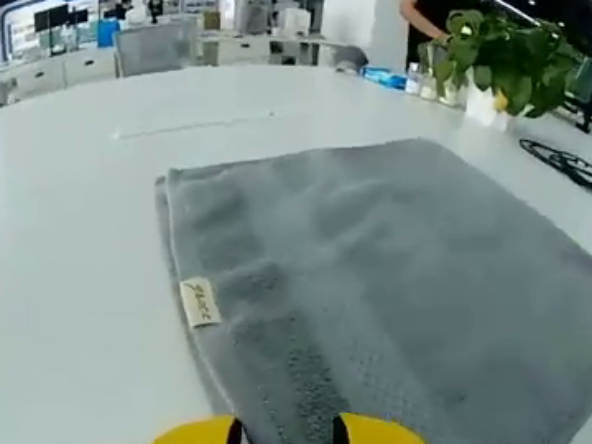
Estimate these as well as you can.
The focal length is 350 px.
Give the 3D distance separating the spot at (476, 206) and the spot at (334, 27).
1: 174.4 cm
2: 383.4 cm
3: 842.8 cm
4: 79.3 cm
2: 383.4 cm
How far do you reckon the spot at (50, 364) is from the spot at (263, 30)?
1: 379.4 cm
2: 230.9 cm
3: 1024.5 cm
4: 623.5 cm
1: 379.4 cm
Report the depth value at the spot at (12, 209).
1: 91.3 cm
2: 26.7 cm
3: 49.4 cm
2: 26.7 cm
